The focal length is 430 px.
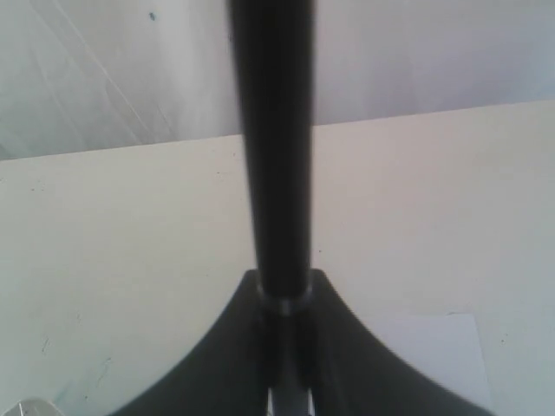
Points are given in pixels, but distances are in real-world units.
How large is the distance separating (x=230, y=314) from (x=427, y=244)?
1.023ft

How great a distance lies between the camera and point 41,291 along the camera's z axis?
48.5 cm

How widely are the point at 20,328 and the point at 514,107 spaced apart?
0.568 metres

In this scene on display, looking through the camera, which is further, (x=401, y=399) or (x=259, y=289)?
(x=259, y=289)

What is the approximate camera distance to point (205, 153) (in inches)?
22.34

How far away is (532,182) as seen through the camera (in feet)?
1.248

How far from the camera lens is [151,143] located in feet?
2.548

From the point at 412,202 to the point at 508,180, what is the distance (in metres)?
0.085

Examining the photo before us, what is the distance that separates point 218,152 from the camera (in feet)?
1.837

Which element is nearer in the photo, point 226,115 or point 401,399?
point 401,399

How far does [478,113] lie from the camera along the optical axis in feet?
1.508

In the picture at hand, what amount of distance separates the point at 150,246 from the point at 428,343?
1.000ft

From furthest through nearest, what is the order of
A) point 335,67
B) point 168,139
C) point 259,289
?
point 168,139 > point 335,67 > point 259,289

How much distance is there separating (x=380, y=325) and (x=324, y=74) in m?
0.359

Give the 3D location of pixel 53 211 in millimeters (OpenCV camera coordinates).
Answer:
(-305, 29, 589)

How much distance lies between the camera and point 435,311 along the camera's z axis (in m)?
0.329

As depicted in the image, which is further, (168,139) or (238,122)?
(168,139)

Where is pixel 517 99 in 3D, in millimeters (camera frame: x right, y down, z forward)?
(300, -113, 537)

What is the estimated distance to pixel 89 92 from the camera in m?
0.728

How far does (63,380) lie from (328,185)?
0.314 metres

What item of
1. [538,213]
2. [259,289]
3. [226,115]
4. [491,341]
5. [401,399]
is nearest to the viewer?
[401,399]

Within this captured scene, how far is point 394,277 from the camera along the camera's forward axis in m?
0.359

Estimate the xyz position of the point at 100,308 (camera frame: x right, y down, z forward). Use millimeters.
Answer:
(-180, 121, 440)
